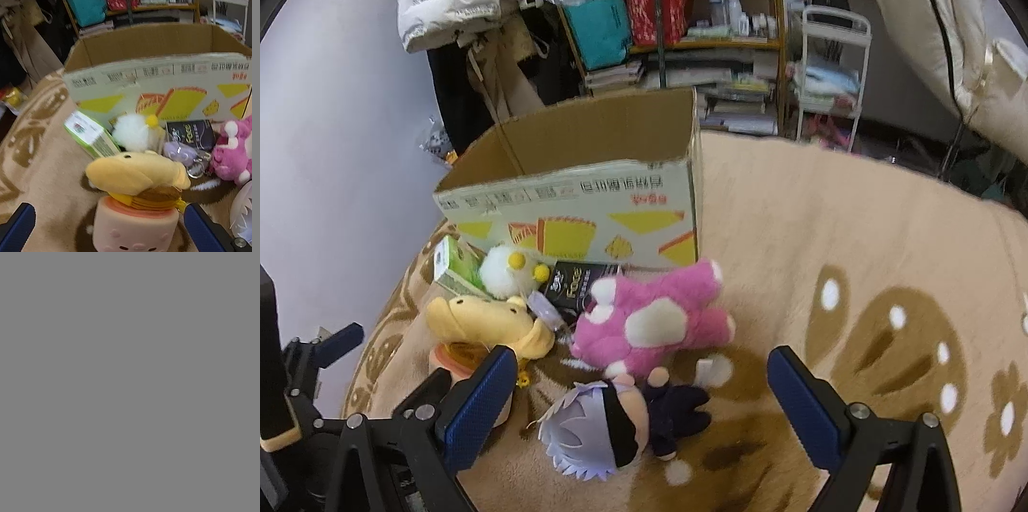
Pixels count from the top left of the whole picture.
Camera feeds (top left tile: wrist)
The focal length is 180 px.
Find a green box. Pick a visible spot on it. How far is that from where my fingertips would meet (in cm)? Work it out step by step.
Where the fingertips would meet: at (109, 199), depth: about 13.1 cm
Green box: at (90, 136), depth: about 17.5 cm
Forward = object depth - fingertip depth = 17.5 - 13.1 = 4.4 cm
Right of the fingertips: about -1.9 cm
Down from the fingertips: about -5.1 cm
Straight-line distance = sqrt(forward^2 + right^2 + down^2) = sqrt(4.4^2 + (-1.9)^2 + (-5.1)^2) = 7.0 cm
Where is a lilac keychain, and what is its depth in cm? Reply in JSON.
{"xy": [179, 149], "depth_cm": 19.2}
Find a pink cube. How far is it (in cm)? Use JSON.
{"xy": [134, 232], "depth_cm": 13.7}
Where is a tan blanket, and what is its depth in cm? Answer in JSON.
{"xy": [43, 184], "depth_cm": 24.7}
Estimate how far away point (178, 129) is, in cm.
22.3
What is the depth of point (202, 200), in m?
0.191
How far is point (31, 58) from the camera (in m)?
0.840
